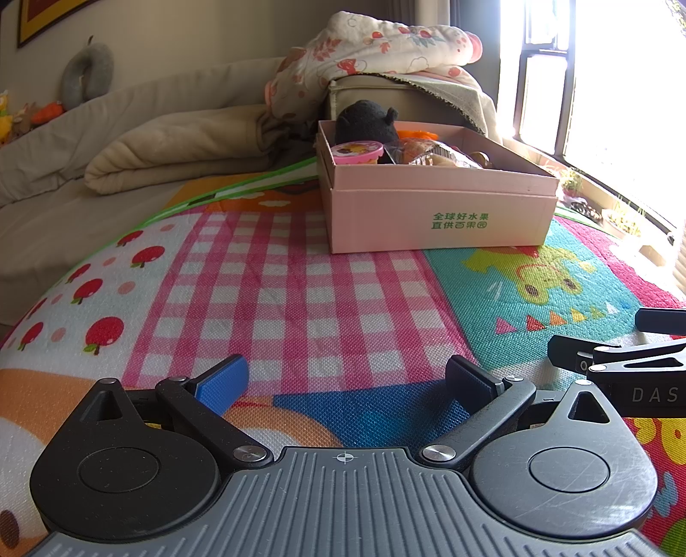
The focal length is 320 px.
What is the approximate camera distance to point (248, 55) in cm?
93.1

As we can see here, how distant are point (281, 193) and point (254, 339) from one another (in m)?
0.208

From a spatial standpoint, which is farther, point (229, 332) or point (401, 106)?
point (401, 106)

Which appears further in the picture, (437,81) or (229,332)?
(437,81)

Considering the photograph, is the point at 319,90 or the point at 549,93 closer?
the point at 319,90

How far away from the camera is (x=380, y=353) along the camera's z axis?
6.47 inches

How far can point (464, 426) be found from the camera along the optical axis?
0.069 metres

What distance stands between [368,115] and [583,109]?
2.654 metres

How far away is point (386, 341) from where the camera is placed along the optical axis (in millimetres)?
171

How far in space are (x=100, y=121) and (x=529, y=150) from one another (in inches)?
119.23

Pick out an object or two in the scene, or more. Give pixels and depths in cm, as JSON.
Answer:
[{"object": "play mat", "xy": [266, 300], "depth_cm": 19.4}]

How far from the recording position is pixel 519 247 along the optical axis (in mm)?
253

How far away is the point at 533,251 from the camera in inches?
9.79

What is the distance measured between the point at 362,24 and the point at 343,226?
1.467 feet

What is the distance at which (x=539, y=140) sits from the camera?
238.4 centimetres

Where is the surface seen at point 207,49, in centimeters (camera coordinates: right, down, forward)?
(-50.8, -87.6, 88.2)

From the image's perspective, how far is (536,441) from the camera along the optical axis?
0.185 feet

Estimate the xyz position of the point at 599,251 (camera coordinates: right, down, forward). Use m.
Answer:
(0.269, -0.033, 0.255)
